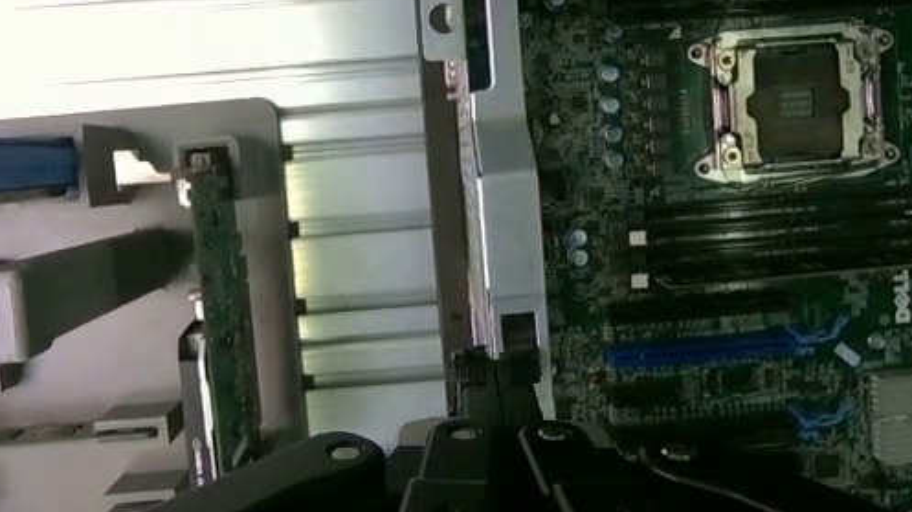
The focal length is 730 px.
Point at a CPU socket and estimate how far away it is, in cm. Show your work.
Position in the image: (795, 89)
Endpoints: (712, 108), (880, 97)
Size in pixels = √((880 − 712)² + (108 − 97)²) = 168 px
Actual size ≈ 8.3 cm
Distance from the camera = focal length × actual size ÷ size in pixels = 730 × 8.3 ÷ 168 = 36.1 cm
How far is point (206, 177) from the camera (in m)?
0.30
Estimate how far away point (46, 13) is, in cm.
36.5
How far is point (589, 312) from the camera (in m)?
0.35
